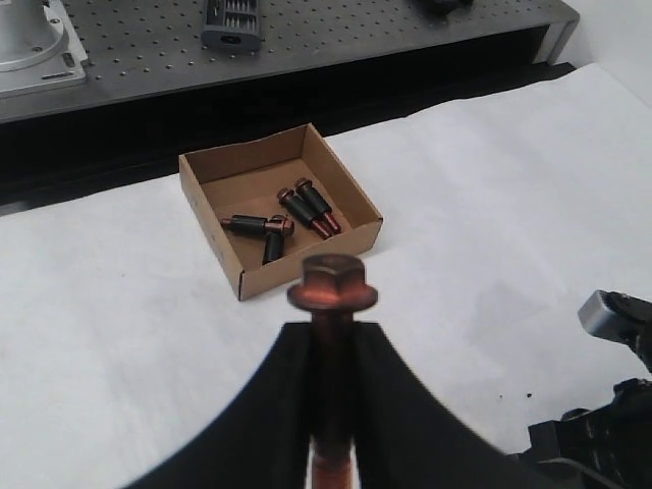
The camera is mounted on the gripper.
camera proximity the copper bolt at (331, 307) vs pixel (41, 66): The copper bolt at (331, 307)
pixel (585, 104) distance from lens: 0.744 m
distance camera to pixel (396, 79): 0.701 m
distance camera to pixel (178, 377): 0.409 m
